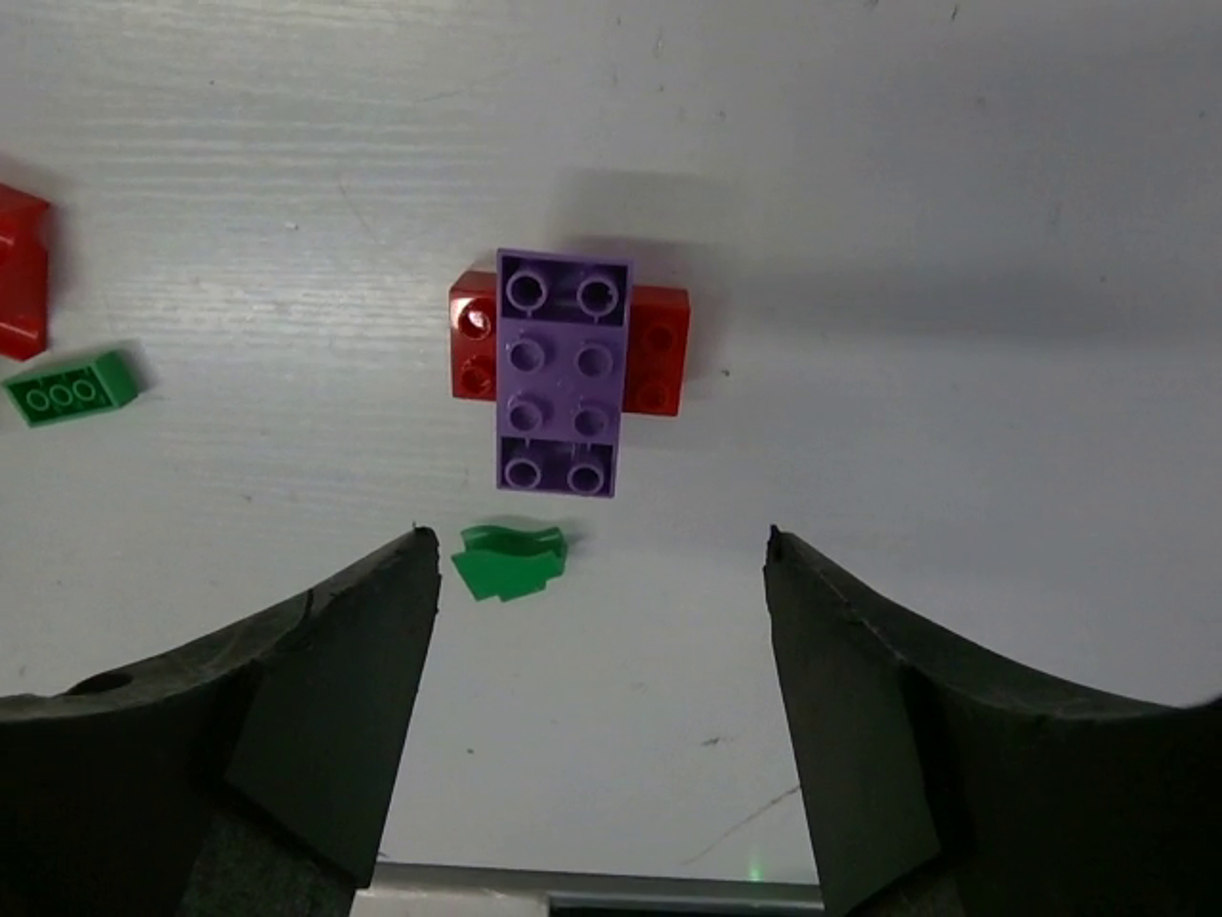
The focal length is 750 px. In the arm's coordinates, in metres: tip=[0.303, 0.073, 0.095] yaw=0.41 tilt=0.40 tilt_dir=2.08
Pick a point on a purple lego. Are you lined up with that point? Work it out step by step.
Purple lego: at (562, 306)
Spot straight below the gripper: (614, 439)
Error right in the image ≈ -0.013 m
Error up in the image ≈ 0.034 m
Image right, in the arm's axes = (cos(yaw), sin(yaw)) = (cos(0.41), sin(0.41)) = (0.917, 0.399)
Image up, in the arm's axes = (-sin(yaw), cos(yaw)) = (-0.399, 0.917)
Move = error right · image right + error up · image up = -0.013 · (0.917, 0.399) + 0.034 · (-0.399, 0.917) = (-0.025, 0.026) m
Target = tip + move = (0.303, 0.073) + (-0.025, 0.026) = (0.278, 0.099) m
Distance to move = √((-0.025)² + 0.026²) = 0.036 m
Lined up (within 0.02 m)? 0.036 ≥ 0.02, so no
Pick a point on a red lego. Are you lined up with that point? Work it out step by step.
Red lego: at (23, 249)
Spot straight below the gripper: (614, 439)
Error right in the image ≈ -0.164 m
Error up in the image ≈ 0.042 m
Image right, in the arm's axes = (cos(yaw), sin(yaw)) = (cos(0.41), sin(0.41)) = (0.917, 0.399)
Image up, in the arm's axes = (-sin(yaw), cos(yaw)) = (-0.399, 0.917)
Move = error right · image right + error up · image up = -0.164 · (0.917, 0.399) + 0.042 · (-0.399, 0.917) = (-0.167, -0.027) m
Target = tip + move = (0.303, 0.073) + (-0.167, -0.027) = (0.136, 0.046) m
Distance to move = √((-0.167)² + (-0.027)²) = 0.169 m
Lined up (within 0.02 m)? 0.169 ≥ 0.02, so no
